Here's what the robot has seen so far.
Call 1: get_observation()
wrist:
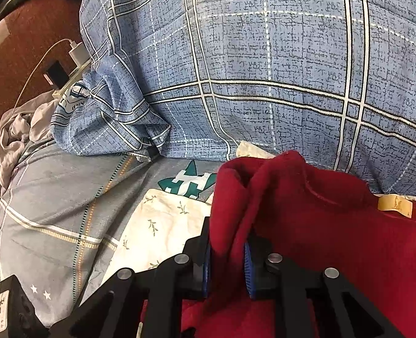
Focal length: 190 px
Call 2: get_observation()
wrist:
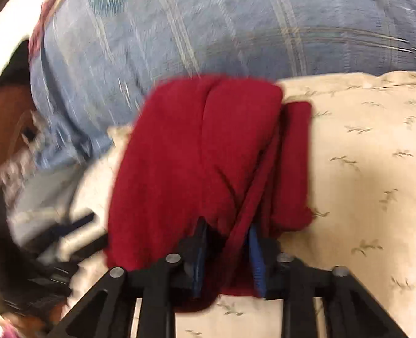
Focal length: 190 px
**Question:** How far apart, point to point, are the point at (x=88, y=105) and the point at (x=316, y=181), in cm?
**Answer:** Looks like 47.3 cm.

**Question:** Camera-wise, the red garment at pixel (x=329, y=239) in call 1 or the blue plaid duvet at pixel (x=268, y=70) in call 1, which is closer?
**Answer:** The red garment is closer to the camera.

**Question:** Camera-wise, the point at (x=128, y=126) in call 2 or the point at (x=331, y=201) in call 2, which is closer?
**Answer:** That's the point at (x=331, y=201) in call 2.

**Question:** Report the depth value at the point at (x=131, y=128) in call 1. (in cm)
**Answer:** Roughly 26.2 cm.

